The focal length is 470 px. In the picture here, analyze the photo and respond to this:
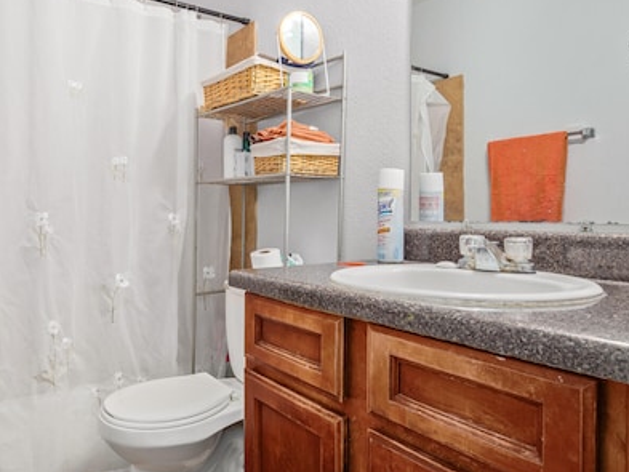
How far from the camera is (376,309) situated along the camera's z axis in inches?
29.9

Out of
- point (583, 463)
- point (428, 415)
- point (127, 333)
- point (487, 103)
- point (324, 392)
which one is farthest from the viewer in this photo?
point (127, 333)

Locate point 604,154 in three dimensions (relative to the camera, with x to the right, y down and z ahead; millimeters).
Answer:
(588, -171, 1056)

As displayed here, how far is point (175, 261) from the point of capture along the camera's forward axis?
1913mm

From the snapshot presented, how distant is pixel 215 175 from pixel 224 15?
27.3 inches

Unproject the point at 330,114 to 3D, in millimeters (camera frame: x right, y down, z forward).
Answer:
(48, -426, 1653)

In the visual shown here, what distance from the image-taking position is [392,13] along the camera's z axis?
143 centimetres

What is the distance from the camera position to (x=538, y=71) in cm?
115

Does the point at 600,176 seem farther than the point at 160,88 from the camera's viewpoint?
No

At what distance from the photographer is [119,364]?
5.94ft

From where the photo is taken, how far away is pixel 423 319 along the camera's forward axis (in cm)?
69

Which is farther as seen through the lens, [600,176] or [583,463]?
[600,176]

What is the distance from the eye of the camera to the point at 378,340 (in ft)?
2.54

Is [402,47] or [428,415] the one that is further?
[402,47]

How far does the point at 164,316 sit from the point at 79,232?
0.48m

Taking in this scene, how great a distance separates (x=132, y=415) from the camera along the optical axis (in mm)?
1384

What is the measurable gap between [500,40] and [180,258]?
137 cm

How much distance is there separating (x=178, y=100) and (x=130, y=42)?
0.29 m

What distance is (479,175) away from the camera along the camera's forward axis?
1.28m

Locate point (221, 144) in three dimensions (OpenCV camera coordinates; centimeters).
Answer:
(-43, -42, 212)

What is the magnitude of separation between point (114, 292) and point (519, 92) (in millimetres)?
1507

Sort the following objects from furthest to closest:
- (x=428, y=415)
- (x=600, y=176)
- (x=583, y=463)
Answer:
(x=600, y=176)
(x=428, y=415)
(x=583, y=463)

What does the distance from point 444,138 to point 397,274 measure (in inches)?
17.2
